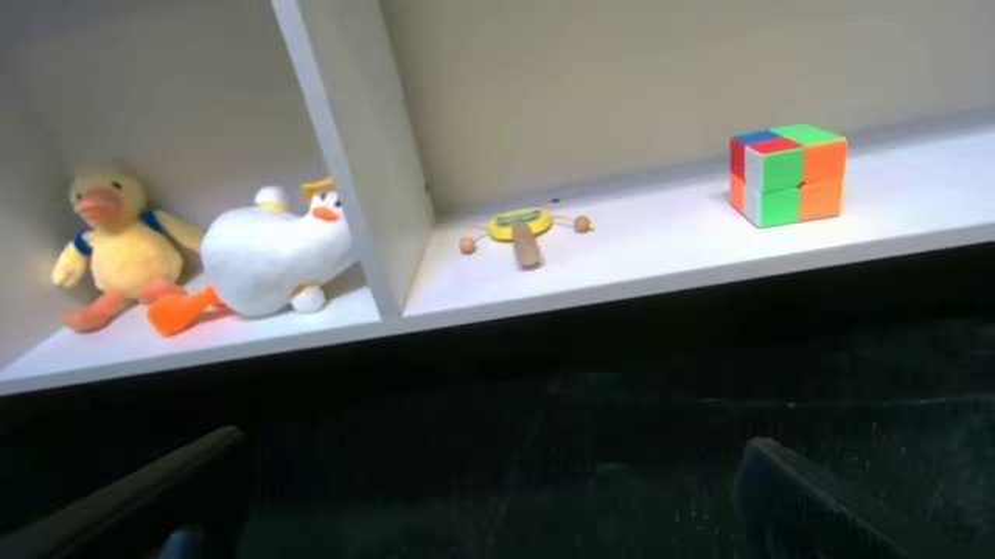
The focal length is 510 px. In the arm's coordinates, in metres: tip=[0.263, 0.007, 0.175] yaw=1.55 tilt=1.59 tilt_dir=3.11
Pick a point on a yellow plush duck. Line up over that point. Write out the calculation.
Yellow plush duck: at (114, 247)
Where the gripper would land: below the image
Error right in the image ≈ -0.329 m
Error up in the image ≈ 0.301 m
Image right, in the arm's axes = (cos(yaw), sin(yaw)) = (cos(1.55), sin(1.55)) = (0.021, 1.000)
Image up, in the arm's axes = (-sin(yaw), cos(yaw)) = (-1.000, 0.021)
Move = error right · image right + error up · image up = -0.329 · (0.021, 1.000) + 0.301 · (-1.000, 0.021) = (-0.308, -0.323) m
Target = tip + move = (0.263, 0.007) + (-0.308, -0.323) = (-0.045, -0.316) m
Distance to move = √((-0.308)² + (-0.323)²) = 0.446 m
Lined up before the move (within 0.02 m)? 0.446 ≥ 0.02, so no
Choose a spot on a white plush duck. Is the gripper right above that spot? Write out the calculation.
White plush duck: at (274, 255)
Where the gripper would land: below the image
Error right in the image ≈ -0.158 m
Error up in the image ≈ 0.226 m
Image right, in the arm's axes = (cos(yaw), sin(yaw)) = (cos(1.55), sin(1.55)) = (0.021, 1.000)
Image up, in the arm's axes = (-sin(yaw), cos(yaw)) = (-1.000, 0.021)
Move = error right · image right + error up · image up = -0.158 · (0.021, 1.000) + 0.226 · (-1.000, 0.021) = (-0.229, -0.153) m
Target = tip + move = (0.263, 0.007) + (-0.229, -0.153) = (0.034, -0.146) m
Distance to move = √((-0.229)² + (-0.153)²) = 0.275 m
Lined up (within 0.02 m)? 0.275 ≥ 0.02, so no
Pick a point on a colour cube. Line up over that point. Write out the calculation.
Colour cube: at (789, 176)
Where the gripper would land: below the image
Error right in the image ≈ 0.168 m
Error up in the image ≈ 0.233 m
Image right, in the arm's axes = (cos(yaw), sin(yaw)) = (cos(1.55), sin(1.55)) = (0.021, 1.000)
Image up, in the arm's axes = (-sin(yaw), cos(yaw)) = (-1.000, 0.021)
Move = error right · image right + error up · image up = 0.168 · (0.021, 1.000) + 0.233 · (-1.000, 0.021) = (-0.229, 0.173) m
Target = tip + move = (0.263, 0.007) + (-0.229, 0.173) = (0.034, 0.180) m
Distance to move = √((-0.229)² + 0.173²) = 0.287 m
Lined up before the move (within 0.02 m)? 0.287 ≥ 0.02, so no
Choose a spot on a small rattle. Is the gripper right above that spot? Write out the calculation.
Small rattle: at (521, 235)
Where the gripper would land: below the image
Error right in the image ≈ -0.001 m
Error up in the image ≈ 0.272 m
Image right, in the arm's axes = (cos(yaw), sin(yaw)) = (cos(1.55), sin(1.55)) = (0.021, 1.000)
Image up, in the arm's axes = (-sin(yaw), cos(yaw)) = (-1.000, 0.021)
Move = error right · image right + error up · image up = -0.001 · (0.021, 1.000) + 0.272 · (-1.000, 0.021) = (-0.272, 0.005) m
Target = tip + move = (0.263, 0.007) + (-0.272, 0.005) = (-0.009, 0.012) m
Distance to move = √((-0.272)² + 0.005²) = 0.272 m
Lined up (within 0.02 m)? 0.272 ≥ 0.02, so no
